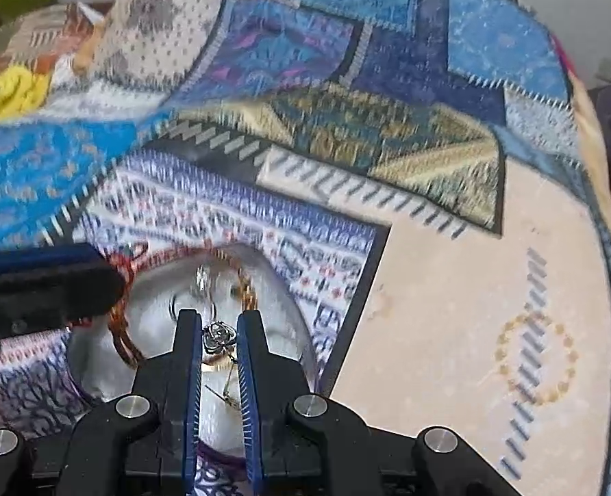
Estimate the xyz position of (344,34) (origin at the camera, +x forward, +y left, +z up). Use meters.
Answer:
(0.530, -0.066, 0.288)

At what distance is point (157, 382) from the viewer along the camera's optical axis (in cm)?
8.7

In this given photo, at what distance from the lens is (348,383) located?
189mm

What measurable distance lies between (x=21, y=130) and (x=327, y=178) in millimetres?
257

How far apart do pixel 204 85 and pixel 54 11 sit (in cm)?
81.0

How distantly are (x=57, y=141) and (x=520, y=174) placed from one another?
14.10 inches

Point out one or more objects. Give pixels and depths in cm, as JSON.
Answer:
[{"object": "small silver pendant", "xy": [218, 336], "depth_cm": 17.7}]

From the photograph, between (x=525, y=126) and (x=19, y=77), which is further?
(x=19, y=77)

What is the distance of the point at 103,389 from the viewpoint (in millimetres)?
141

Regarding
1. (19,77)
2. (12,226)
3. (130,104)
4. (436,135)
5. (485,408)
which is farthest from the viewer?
(19,77)

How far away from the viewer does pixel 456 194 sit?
10.49 inches

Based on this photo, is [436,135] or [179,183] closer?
[179,183]

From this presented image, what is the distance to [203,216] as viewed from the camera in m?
0.236

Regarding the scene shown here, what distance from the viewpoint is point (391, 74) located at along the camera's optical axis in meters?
0.508

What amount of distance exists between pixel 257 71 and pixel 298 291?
1.038 feet

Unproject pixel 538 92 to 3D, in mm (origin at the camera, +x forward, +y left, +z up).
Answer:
(500, -338, 202)

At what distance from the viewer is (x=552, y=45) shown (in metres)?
0.542

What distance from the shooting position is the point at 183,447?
72 mm
